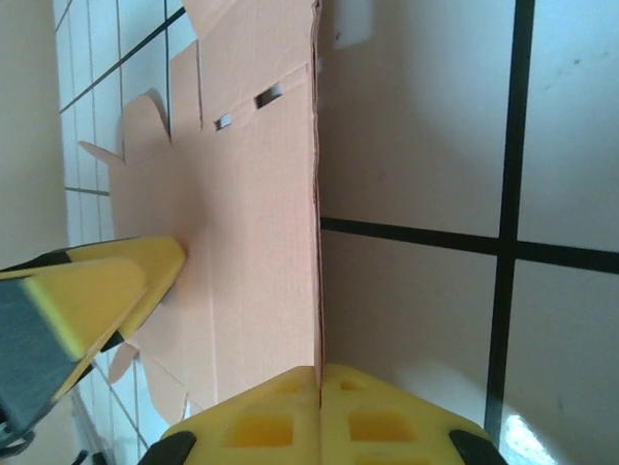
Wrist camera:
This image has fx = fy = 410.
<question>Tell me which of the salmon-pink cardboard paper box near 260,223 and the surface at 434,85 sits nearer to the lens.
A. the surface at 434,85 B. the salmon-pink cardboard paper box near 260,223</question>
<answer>A</answer>
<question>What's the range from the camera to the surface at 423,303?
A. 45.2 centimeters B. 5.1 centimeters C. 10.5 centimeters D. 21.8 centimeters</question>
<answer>C</answer>
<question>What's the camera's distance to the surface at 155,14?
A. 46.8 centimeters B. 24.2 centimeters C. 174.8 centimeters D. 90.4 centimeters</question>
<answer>B</answer>
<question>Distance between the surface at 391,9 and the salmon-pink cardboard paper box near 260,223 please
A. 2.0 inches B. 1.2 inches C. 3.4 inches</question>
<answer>C</answer>
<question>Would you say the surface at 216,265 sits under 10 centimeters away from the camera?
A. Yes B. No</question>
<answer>B</answer>
